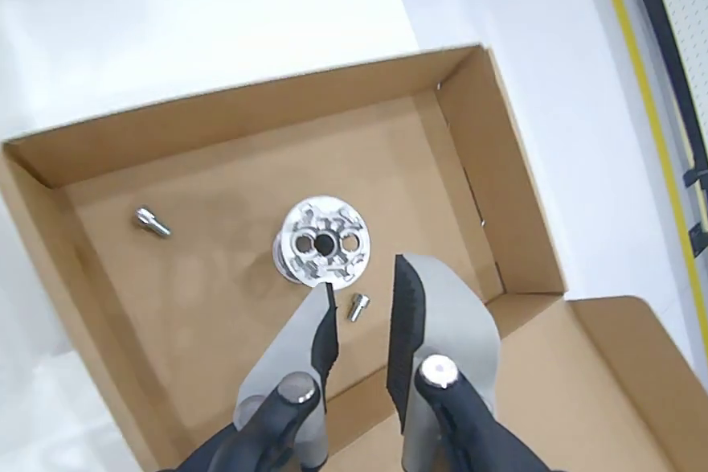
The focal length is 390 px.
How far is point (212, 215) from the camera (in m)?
0.256
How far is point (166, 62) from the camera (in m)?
0.247
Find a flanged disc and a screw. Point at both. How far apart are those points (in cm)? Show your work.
Flanged disc: at (319, 244), depth ≈ 23.9 cm
Screw: at (151, 223), depth ≈ 23.4 cm
Offset across the image ≈ 10.4 cm
Depth offset = 23.9 − 23.4 = 0.5 cm
Straight-line distance = √(offset across the image² + depth offset²) = √(10.4² + 0.5²) = 10.4 cm
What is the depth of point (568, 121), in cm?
138.4
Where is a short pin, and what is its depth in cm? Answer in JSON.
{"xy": [358, 306], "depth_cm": 30.0}
